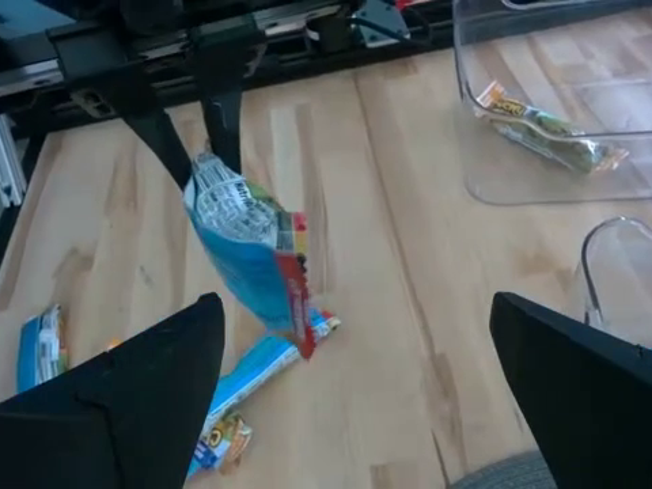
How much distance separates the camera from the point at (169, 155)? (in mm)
188
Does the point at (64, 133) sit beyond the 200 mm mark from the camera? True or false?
true
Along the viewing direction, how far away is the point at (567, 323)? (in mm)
86
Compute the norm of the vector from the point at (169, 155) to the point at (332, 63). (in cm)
37.3
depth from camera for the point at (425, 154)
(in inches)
16.7
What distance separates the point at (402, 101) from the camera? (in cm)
47.1
